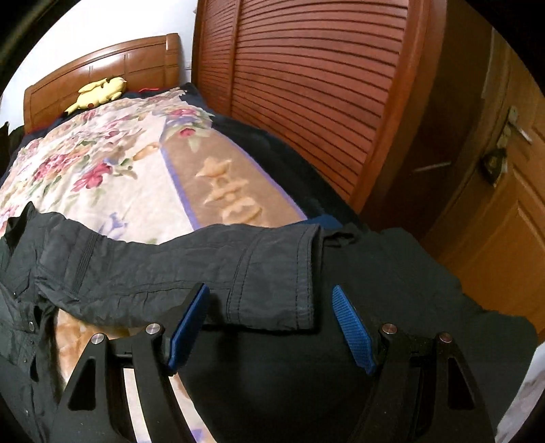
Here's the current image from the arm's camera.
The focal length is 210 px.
At what distance from the camera does the spot at [189, 114] appear, in inches?
=> The depth is 23.7 inches.
Which one is closer up, the spot at [258, 156] or the spot at [276, 186]?
=> The spot at [276, 186].
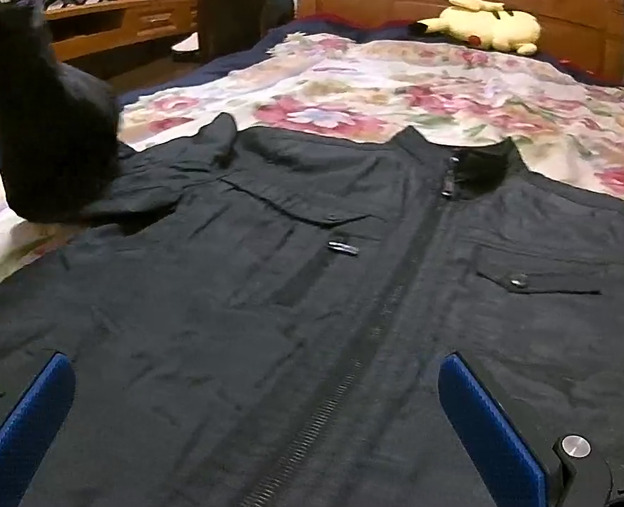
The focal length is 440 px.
At what distance from the camera does the spot at [378, 0] appear, in inches?
=> The depth is 68.0 inches.
Which one is closer up, the spot at [620, 15] or the spot at [5, 95]?
=> The spot at [5, 95].
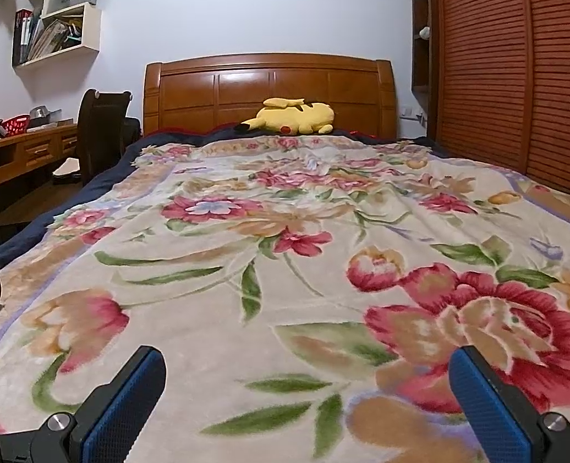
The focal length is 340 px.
At what distance from the camera does the slatted wardrobe at [563, 52] appear, in inches?
=> The depth is 27.5 inches.
Which one is closer up, the wooden headboard at [271, 93] or the floral blanket at [293, 283]?
=> The floral blanket.
